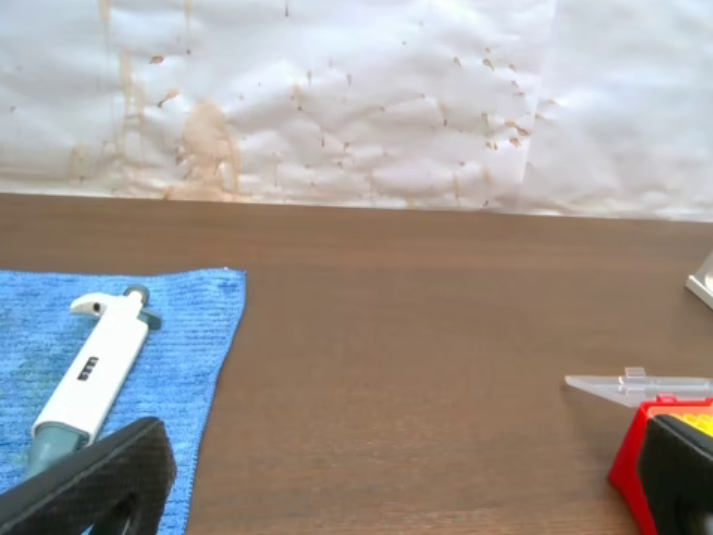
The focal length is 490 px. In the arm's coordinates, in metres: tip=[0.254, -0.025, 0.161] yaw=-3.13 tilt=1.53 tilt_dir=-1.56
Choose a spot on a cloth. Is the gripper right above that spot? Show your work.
Cloth: pixel (6, 335)
Where the gripper would land: below the image
Gap right in the image ≈ -0.278 m
Gap up in the image ≈ 0.193 m
Image right, in the arm's axes = (cos(yaw), sin(yaw)) = (cos(-3.13), sin(-3.13)) = (-1.000, -0.012)
Image up, in the arm's axes = (-sin(yaw), cos(yaw)) = (0.012, -1.000)
Move = gap right * image right + gap up * image up = -0.278 * (-1.000, -0.012) + 0.193 * (0.012, -1.000) = (0.280, -0.190) m
Goal = tip + move = (0.254, -0.025) + (0.280, -0.190) = (0.534, -0.215) m
Length of the move = sqrt(0.280^2 + (-0.190)^2) = 0.338 m
Lined up (within 0.02 m)? 0.338 >= 0.02, so no
